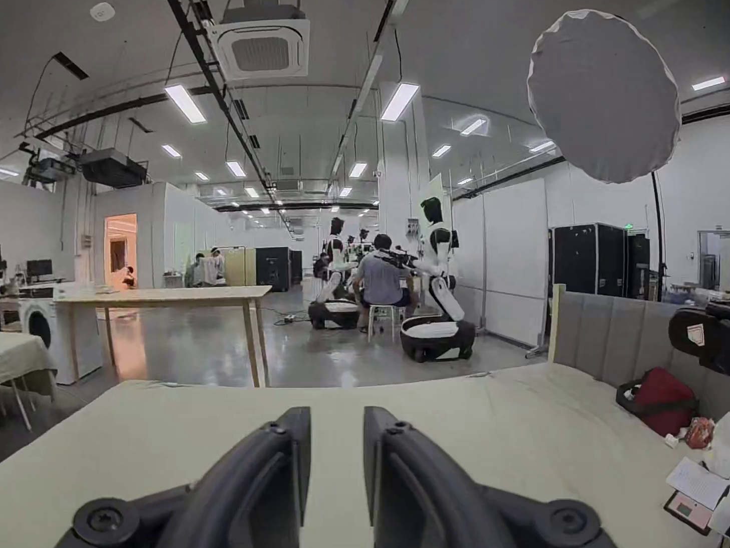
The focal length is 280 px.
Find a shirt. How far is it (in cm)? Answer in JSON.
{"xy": [381, 278], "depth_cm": 307.2}
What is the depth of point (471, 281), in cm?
357.6
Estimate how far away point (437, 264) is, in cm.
245.0
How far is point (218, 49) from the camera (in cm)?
215.3
